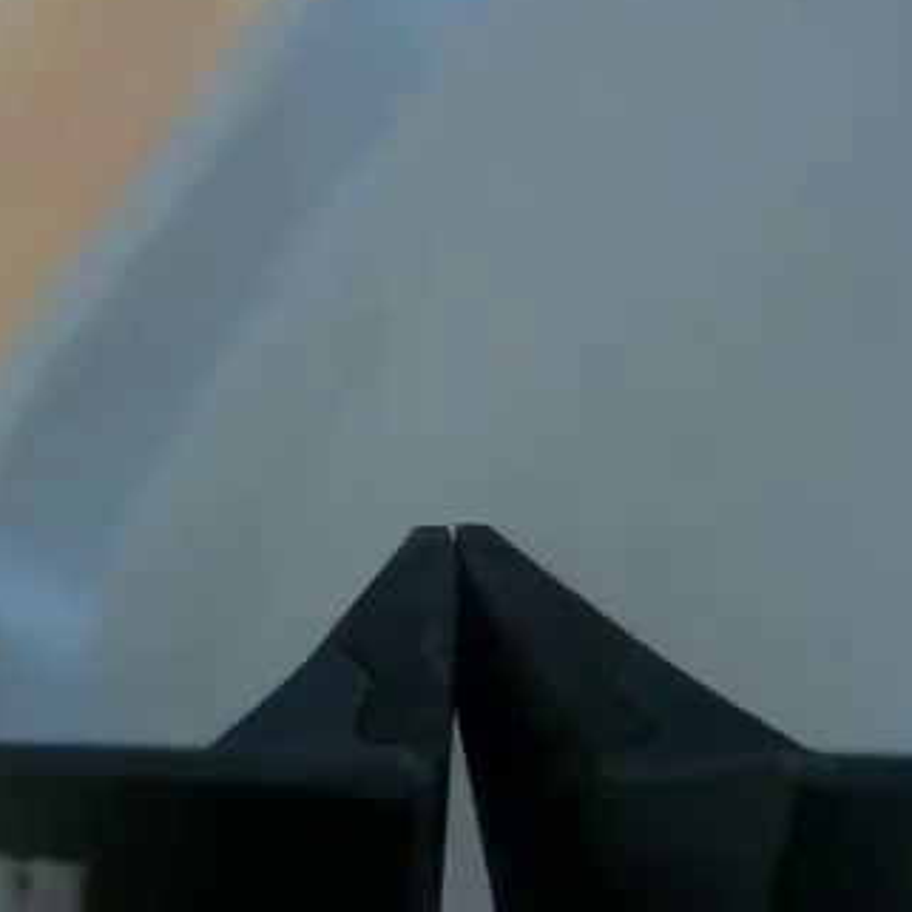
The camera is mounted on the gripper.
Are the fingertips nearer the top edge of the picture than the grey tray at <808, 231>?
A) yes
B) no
B) no
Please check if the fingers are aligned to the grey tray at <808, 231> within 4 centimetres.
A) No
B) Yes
A) No
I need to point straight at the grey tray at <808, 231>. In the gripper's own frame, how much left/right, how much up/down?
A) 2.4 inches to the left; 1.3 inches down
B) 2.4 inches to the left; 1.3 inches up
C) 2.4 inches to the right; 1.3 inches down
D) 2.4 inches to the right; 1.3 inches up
D) 2.4 inches to the right; 1.3 inches up
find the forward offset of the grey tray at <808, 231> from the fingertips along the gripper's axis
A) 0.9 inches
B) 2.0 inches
B) 2.0 inches
